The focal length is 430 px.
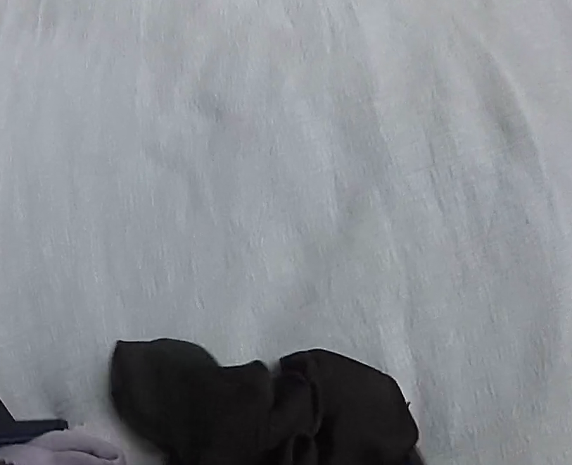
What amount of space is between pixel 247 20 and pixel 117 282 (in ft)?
0.329

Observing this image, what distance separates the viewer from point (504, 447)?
0.096 metres

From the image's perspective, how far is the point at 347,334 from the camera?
11.0cm

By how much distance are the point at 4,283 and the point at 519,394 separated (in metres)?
0.170

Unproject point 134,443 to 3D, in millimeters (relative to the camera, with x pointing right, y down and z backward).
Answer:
(-44, 58, -106)

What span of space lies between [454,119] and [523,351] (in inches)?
2.86

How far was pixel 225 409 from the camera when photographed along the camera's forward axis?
0.095m

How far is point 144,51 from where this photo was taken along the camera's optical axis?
5.66 inches

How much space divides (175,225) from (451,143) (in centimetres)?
8.6

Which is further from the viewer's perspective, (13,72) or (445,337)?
(13,72)

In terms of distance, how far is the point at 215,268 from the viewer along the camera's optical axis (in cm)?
11.7

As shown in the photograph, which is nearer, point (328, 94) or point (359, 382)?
point (359, 382)

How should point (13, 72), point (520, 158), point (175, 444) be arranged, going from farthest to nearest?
point (13, 72) → point (520, 158) → point (175, 444)

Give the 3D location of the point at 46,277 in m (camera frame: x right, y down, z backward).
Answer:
(-0.079, 0.011, -0.127)

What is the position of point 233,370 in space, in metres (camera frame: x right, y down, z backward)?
(-0.013, 0.034, -0.102)

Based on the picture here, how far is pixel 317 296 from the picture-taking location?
0.369ft

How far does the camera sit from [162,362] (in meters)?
0.106

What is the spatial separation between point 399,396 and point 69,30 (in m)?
0.186

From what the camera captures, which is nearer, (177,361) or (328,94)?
(177,361)

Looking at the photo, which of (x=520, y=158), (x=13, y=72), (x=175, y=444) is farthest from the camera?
(x=13, y=72)

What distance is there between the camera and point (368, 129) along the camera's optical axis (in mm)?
128

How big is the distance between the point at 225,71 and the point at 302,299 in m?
0.079

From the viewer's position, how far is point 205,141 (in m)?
0.131
